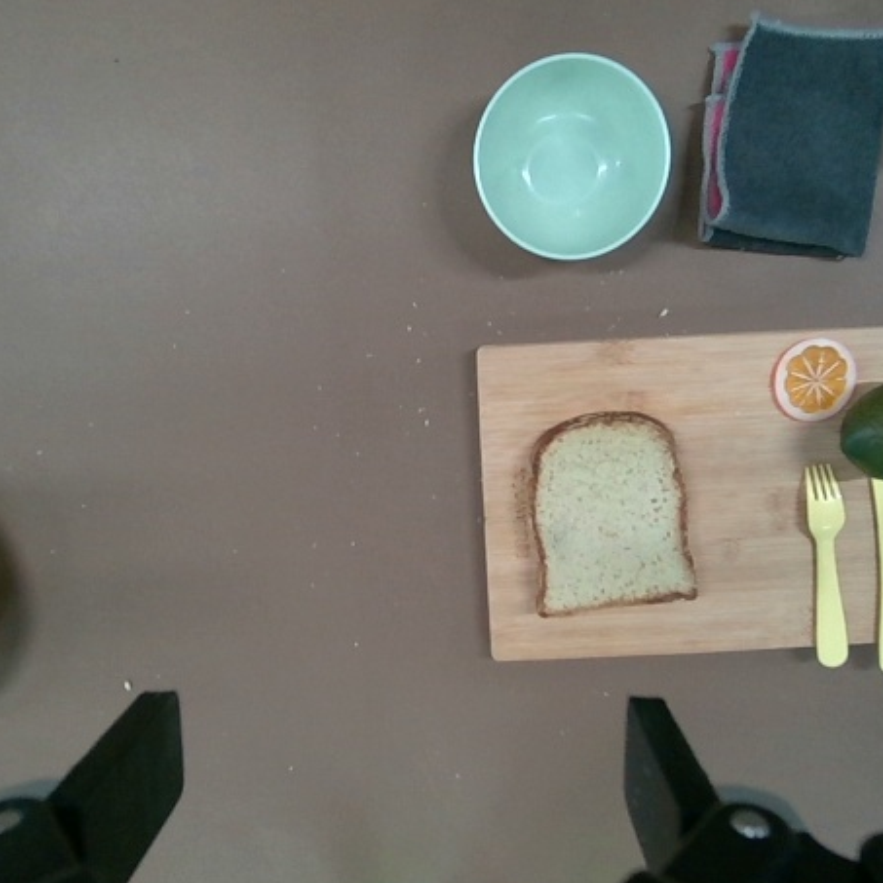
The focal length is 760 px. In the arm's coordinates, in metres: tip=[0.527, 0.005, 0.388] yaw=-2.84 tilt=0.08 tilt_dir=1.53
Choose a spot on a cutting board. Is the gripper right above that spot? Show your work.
Cutting board: at (743, 455)
Going straight down, the gripper lands at: (455, 420)
Error right in the image ≈ 0.206 m
Error up in the image ≈ -0.024 m
Image right, in the arm's axes = (cos(yaw), sin(yaw)) = (cos(-2.84), sin(-2.84)) = (-0.955, -0.297)
Image up, in the arm's axes = (-sin(yaw), cos(yaw)) = (0.297, -0.955)
Move = error right * image right + error up * image up = 0.206 * (-0.955, -0.297) + (-0.024) * (0.297, -0.955) = (-0.204, -0.038) m
New position = tip + move = (0.527, 0.005) + (-0.204, -0.038) = (0.323, -0.033) m
Length of the move = sqrt((-0.204)^2 + (-0.038)^2) = 0.208 m
Lined up (within 0.02 m)? 0.208 >= 0.02, so no
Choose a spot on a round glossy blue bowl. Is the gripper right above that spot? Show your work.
Round glossy blue bowl: at (570, 145)
Going straight down, the gripper lands at: (455, 420)
Error right in the image ≈ 0.078 m
Error up in the image ≈ 0.186 m
Image right, in the arm's axes = (cos(yaw), sin(yaw)) = (cos(-2.84), sin(-2.84)) = (-0.955, -0.297)
Image up, in the arm's axes = (-sin(yaw), cos(yaw)) = (0.297, -0.955)
Move = error right * image right + error up * image up = 0.078 * (-0.955, -0.297) + 0.186 * (0.297, -0.955) = (-0.019, -0.201) m
New position = tip + move = (0.527, 0.005) + (-0.019, -0.201) = (0.508, -0.196) m
Length of the move = sqrt((-0.019)^2 + (-0.201)^2) = 0.202 m
Lined up (within 0.02 m)? 0.202 >= 0.02, so no
